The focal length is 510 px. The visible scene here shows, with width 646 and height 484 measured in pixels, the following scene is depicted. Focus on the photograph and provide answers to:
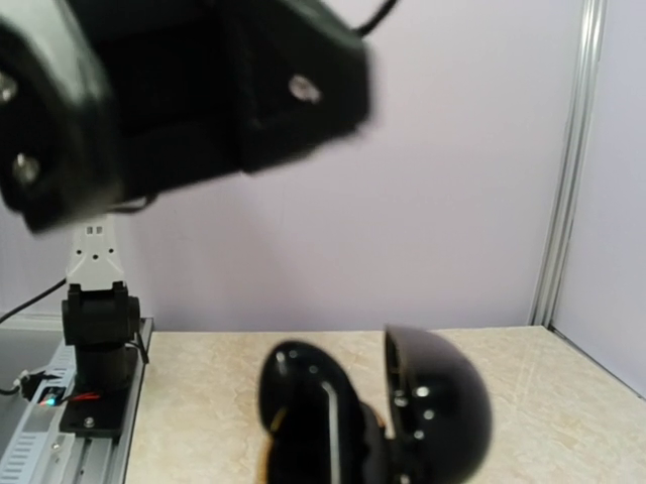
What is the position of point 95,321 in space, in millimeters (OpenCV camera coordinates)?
(-243, 86, 532)

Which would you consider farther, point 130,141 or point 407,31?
point 407,31

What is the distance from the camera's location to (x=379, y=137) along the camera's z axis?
32.12 inches

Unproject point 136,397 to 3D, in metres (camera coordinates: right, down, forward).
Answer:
(-0.221, 0.190, 0.595)

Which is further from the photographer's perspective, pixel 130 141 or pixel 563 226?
pixel 563 226

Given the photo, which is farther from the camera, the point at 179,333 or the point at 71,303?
the point at 179,333

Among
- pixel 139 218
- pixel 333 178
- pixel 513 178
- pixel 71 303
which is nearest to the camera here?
pixel 71 303

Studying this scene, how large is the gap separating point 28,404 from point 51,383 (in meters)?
0.057

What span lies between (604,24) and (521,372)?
62.6cm

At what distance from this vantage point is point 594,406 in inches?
25.69

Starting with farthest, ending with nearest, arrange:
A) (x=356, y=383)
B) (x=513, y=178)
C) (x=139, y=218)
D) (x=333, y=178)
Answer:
(x=513, y=178) → (x=333, y=178) → (x=139, y=218) → (x=356, y=383)

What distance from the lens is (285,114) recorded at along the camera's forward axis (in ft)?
0.456

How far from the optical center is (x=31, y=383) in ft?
1.931

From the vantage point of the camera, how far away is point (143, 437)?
0.526 m

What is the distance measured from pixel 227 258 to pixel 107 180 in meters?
0.760

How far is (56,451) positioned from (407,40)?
2.430 feet

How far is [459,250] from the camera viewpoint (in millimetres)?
907

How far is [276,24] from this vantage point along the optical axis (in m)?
0.103

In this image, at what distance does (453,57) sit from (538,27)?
178 millimetres

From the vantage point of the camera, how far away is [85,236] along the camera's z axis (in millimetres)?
505

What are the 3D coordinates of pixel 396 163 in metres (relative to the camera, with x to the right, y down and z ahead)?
(0.128, -0.129, 0.834)

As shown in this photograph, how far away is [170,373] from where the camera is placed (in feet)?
2.175

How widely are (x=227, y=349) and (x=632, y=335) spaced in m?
0.647
